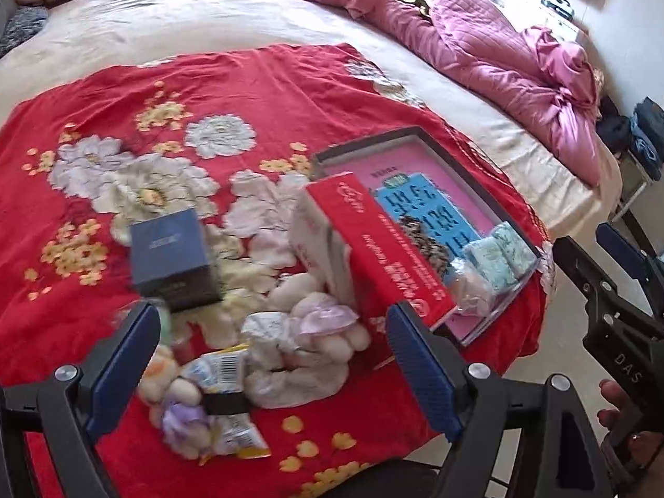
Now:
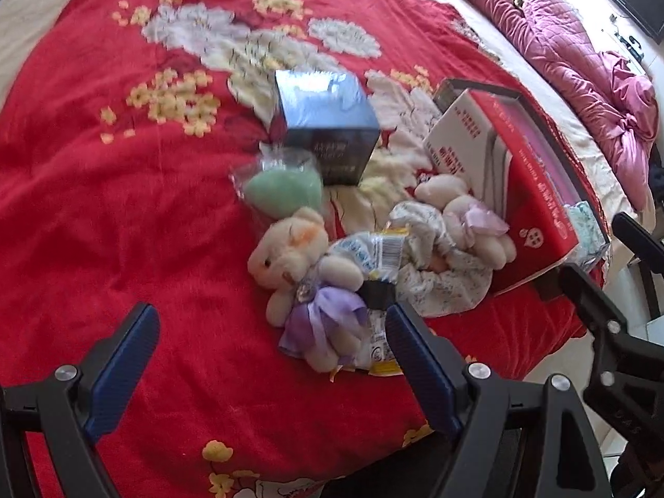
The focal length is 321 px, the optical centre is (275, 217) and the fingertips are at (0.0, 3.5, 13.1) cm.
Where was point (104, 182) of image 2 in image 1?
[35, 336]
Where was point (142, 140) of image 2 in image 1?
[54, 296]
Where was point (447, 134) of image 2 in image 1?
[297, 231]
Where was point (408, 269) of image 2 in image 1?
[255, 375]
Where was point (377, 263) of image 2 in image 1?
[217, 379]
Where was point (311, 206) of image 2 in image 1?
[163, 342]
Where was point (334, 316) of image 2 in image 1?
[177, 427]
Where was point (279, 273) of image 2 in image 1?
[143, 396]
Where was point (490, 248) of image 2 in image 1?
[328, 348]
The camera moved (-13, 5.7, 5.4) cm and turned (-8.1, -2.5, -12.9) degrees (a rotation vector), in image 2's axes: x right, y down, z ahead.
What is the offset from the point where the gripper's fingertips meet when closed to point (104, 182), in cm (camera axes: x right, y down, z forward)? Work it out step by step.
In image 1: (35, 336)
Lens distortion: too large to triangulate
Estimated depth ~ 22.3 cm
Right of the camera ~ -13.3 cm
Down from the camera ~ -2.7 cm
From the fingertips = (right, down, depth) - fingertips = (-13.3, -2.7, 22.3) - (0.0, 3.5, 13.1) = (-13.3, -6.2, 9.2) cm
Would the fingertips close on that exact spot? no
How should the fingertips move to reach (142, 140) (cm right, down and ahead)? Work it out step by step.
In image 1: (54, 296)
Lens distortion: too large to triangulate
Estimated depth ~ 25.1 cm
Right of the camera ~ -11.3 cm
Down from the camera ~ -6.6 cm
From the fingertips = (right, down, depth) - fingertips = (-11.3, -6.6, 25.1) - (0.0, 3.5, 13.1) = (-11.3, -10.1, 12.0) cm
Would the fingertips close on that exact spot? no
